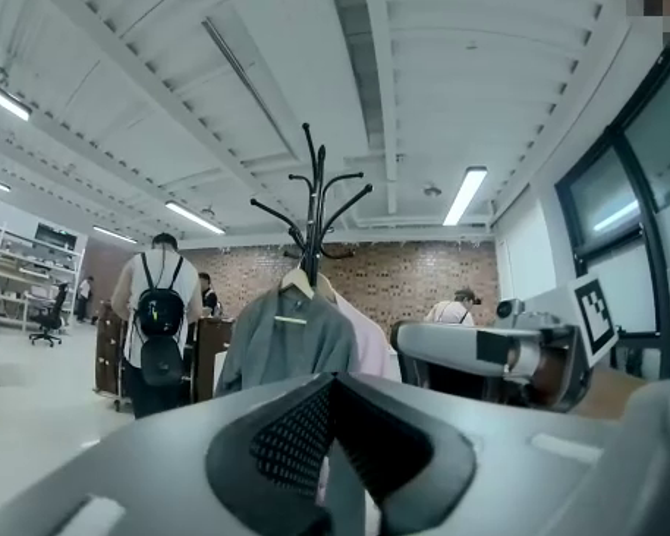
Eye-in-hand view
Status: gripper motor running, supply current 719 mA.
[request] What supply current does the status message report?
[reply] The reported supply current is 719 mA.
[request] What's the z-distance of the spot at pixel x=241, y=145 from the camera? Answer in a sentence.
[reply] The distance between the lens and the spot at pixel x=241, y=145 is 2.20 m.
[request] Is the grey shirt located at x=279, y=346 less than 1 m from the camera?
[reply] Yes.
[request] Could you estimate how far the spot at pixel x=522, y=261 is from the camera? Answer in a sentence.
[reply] From where the picture was taken, the spot at pixel x=522, y=261 is about 2.35 m away.
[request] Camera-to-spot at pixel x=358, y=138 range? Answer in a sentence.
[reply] The distance from the camera to the spot at pixel x=358, y=138 is 1.67 m.
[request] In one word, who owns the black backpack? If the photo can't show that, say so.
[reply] Unknown
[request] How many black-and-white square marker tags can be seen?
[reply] Just one.
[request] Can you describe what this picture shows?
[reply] A wide indoor workspace with a brick wall and white ceiling, where clothes hang on a black coat rack in front of a gripper and a few people are in the background.
